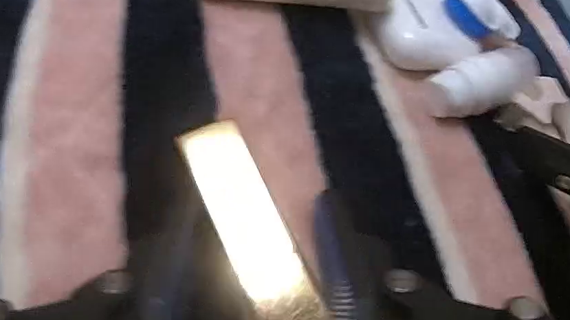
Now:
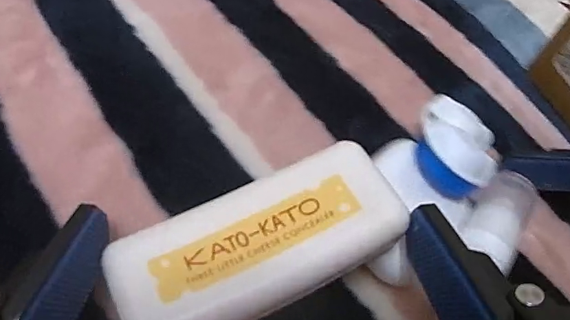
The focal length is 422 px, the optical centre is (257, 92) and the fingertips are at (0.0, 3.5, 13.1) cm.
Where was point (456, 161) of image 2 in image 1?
[473, 2]
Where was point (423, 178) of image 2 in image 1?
[445, 15]
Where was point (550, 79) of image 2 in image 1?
out of view
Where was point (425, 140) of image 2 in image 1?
out of view
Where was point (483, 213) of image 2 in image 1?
[490, 54]
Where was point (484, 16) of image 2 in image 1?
[568, 4]
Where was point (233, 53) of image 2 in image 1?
out of view
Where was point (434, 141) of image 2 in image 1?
out of view
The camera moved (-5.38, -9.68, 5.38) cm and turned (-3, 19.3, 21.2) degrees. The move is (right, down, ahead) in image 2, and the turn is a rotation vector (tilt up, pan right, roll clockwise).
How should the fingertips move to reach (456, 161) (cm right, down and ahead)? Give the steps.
In image 1: (473, 2)
Lens distortion: too large to triangulate
Estimated depth ≈ 13.2 cm
Right of the camera ≈ 6.9 cm
Down from the camera ≈ 2.3 cm
From the fingertips = (right, down, depth) − fingertips = (6.9, 2.3, 13.2) − (0.0, 3.5, 13.1) = (6.9, -1.2, 0.1) cm
If I closed now, would that point be between the fingertips? no
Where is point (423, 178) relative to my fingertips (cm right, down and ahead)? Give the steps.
In image 1: (445, 15)
Lens distortion: too large to triangulate
Estimated depth ≈ 13.7 cm
Right of the camera ≈ 5.8 cm
Down from the camera ≈ 3.0 cm
From the fingertips = (right, down, depth) − fingertips = (5.8, 3.0, 13.7) − (0.0, 3.5, 13.1) = (5.8, -0.5, 0.6) cm
If I closed now, would that point be between the fingertips? no
